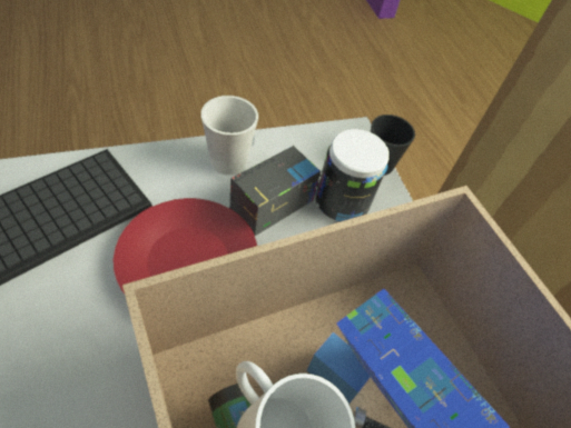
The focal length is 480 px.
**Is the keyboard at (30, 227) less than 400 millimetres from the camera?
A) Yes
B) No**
B

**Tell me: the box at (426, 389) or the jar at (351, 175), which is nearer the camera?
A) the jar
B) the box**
B

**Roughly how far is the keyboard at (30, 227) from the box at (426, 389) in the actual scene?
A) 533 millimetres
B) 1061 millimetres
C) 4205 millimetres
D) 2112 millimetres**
A

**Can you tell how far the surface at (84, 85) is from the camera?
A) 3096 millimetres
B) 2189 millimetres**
B

